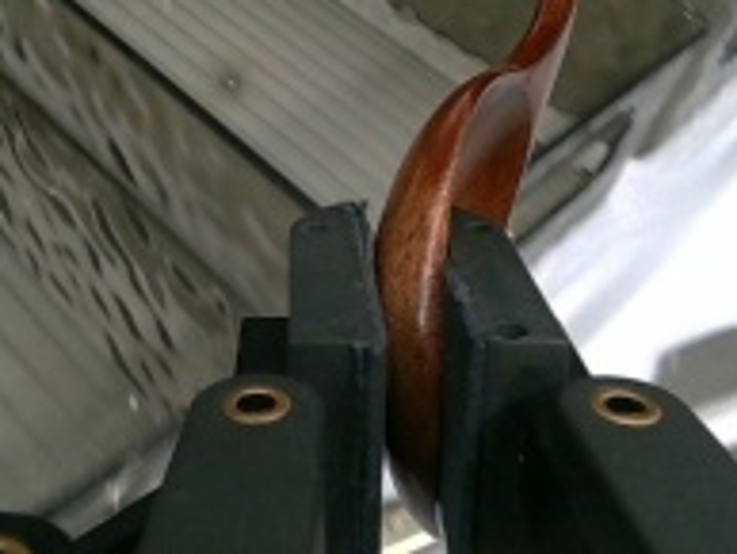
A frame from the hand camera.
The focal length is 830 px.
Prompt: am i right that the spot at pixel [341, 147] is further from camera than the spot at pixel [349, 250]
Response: Yes

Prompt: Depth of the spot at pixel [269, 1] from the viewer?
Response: The depth is 346 millimeters.

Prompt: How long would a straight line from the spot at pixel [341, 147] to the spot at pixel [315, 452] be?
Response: I get 241 millimeters.

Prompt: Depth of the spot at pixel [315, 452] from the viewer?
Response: 67 millimeters or so.

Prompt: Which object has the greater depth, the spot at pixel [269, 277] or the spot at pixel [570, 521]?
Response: The spot at pixel [269, 277], it's more distant.

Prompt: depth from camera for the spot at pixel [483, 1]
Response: The spot at pixel [483, 1] sits about 309 millimeters away.

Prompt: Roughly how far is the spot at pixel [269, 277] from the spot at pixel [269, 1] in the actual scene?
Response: Approximately 184 millimeters.

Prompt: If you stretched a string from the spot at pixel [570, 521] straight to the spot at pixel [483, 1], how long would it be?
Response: They're about 268 millimeters apart.

